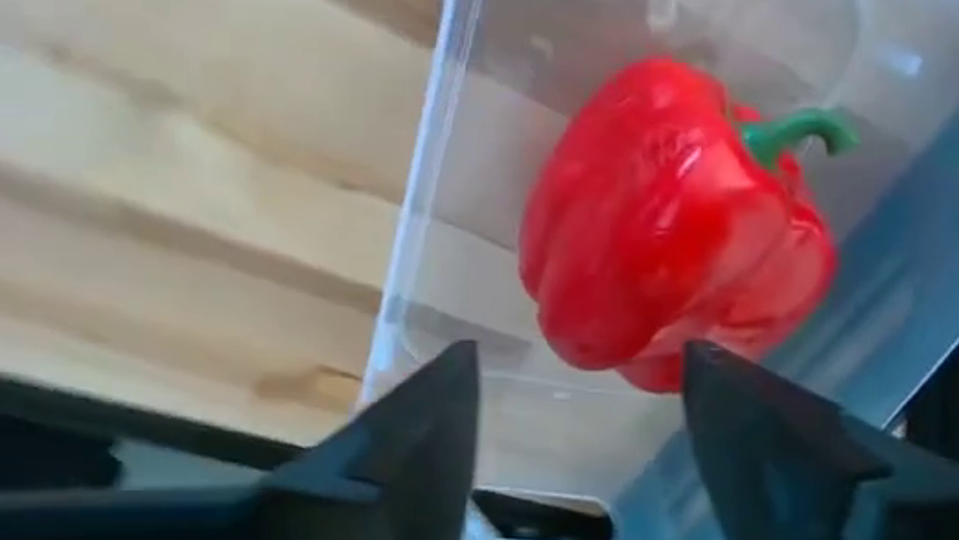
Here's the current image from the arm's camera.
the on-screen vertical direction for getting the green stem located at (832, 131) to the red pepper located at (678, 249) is down
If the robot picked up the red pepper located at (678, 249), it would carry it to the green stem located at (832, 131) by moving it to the right in the frame.
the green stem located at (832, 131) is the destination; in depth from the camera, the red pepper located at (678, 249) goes farther
